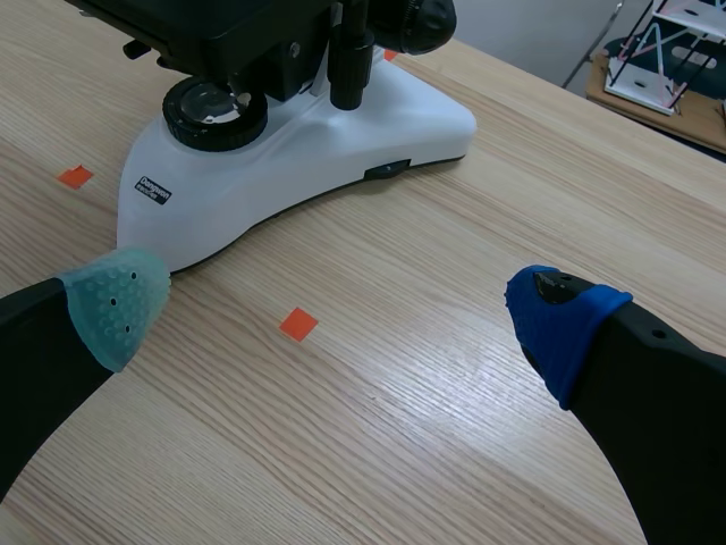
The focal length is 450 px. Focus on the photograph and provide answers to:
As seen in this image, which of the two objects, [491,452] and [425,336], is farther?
[425,336]

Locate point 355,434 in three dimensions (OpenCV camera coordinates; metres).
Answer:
(-0.009, 0.100, 0.270)

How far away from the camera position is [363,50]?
0.863ft

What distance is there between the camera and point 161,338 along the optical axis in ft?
0.936

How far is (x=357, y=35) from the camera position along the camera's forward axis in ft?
0.841

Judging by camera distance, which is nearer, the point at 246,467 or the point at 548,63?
the point at 246,467

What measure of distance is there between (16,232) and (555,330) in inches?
14.30

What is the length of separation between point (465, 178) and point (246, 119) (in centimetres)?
20.0

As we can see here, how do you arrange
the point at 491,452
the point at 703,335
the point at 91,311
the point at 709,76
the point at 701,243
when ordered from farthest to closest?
the point at 709,76, the point at 701,243, the point at 703,335, the point at 491,452, the point at 91,311

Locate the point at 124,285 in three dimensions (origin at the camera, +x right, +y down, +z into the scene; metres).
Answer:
(-0.054, 0.003, 0.097)

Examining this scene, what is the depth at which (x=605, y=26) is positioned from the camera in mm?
1230

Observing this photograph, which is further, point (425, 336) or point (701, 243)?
point (701, 243)

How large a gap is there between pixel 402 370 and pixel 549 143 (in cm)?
28.0

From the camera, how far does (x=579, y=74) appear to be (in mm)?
1271

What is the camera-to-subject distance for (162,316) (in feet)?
0.961

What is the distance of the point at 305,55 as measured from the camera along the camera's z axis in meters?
0.262

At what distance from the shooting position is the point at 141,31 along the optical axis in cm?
16.8

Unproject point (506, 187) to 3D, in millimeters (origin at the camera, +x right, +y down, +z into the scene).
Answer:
(121, -73, 393)

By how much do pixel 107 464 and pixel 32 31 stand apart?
42.1 centimetres

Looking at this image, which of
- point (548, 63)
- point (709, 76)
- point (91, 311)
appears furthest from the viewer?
point (548, 63)

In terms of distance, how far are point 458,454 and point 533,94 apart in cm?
37.8

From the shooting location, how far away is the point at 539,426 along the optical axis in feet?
0.941

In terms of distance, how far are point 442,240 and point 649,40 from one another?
42.83 inches
